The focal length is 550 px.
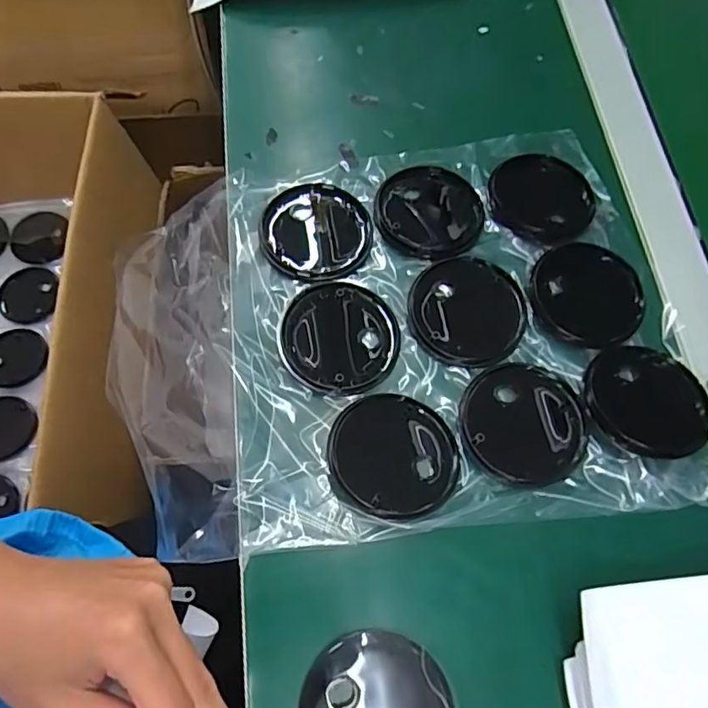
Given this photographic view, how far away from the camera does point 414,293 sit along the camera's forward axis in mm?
373

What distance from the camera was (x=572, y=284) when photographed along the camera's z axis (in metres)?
0.380

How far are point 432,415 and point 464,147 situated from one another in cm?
22.0

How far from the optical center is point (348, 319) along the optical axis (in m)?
0.361

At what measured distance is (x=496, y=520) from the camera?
1.024 ft

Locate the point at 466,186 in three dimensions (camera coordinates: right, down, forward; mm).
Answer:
(83, -123, 411)

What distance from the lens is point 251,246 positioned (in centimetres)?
38.0

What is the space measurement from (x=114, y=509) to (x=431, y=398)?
0.354 meters

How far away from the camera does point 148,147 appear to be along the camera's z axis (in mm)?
965

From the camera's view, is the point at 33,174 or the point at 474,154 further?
the point at 33,174

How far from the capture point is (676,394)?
34.2cm

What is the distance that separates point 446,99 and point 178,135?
0.657 metres

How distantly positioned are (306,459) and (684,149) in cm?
80.5

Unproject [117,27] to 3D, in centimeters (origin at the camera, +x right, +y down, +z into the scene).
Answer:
(-36.7, -50.5, 87.3)

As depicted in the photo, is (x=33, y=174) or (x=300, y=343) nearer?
(x=300, y=343)

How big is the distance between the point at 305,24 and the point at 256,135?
13.5cm

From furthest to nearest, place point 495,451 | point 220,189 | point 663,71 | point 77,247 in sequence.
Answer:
point 663,71 → point 77,247 → point 220,189 → point 495,451

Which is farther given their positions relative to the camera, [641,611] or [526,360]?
[526,360]

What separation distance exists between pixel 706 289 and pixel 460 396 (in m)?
0.199

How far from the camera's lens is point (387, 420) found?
33.0 centimetres

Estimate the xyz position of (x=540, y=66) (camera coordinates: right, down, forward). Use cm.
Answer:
(15.7, -24.1, 47.5)

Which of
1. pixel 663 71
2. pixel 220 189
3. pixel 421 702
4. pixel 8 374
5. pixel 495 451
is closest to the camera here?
pixel 421 702

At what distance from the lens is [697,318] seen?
1.234 feet
